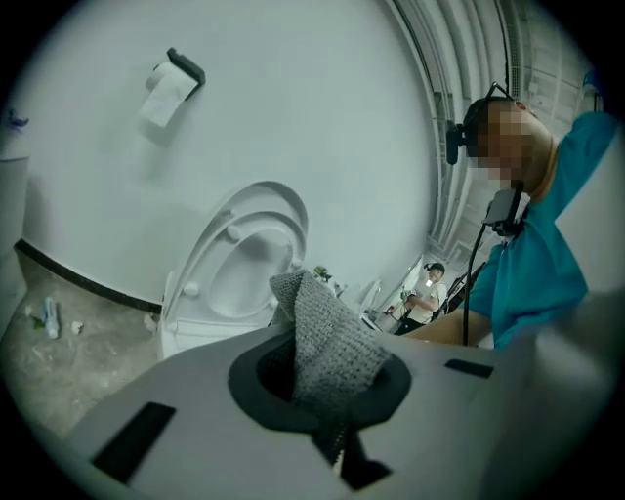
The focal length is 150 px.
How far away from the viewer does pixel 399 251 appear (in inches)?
83.51

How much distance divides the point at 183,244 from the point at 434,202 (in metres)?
3.146

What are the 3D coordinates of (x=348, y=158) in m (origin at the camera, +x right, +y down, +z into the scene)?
(0.224, -0.556, 0.791)

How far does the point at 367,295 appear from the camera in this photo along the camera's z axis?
2128 mm

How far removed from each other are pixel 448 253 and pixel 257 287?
4.213m

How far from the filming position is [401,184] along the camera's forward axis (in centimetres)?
123.8

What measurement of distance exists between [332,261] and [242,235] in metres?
0.980

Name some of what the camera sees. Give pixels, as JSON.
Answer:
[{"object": "cloth", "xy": [327, 336]}, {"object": "paper roll holder", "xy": [190, 67]}]

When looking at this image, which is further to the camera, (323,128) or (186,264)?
(323,128)

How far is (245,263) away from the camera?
1.595 feet

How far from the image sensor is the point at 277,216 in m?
0.398

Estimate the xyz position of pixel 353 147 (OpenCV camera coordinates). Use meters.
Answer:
(0.253, -0.619, 0.765)

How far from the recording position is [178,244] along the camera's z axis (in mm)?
530

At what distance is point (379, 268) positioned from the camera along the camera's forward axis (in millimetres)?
1967

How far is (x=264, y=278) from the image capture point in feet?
1.781

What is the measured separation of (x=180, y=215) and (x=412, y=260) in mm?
3784

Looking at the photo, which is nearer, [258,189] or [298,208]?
[258,189]

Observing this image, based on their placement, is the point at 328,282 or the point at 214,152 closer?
the point at 214,152
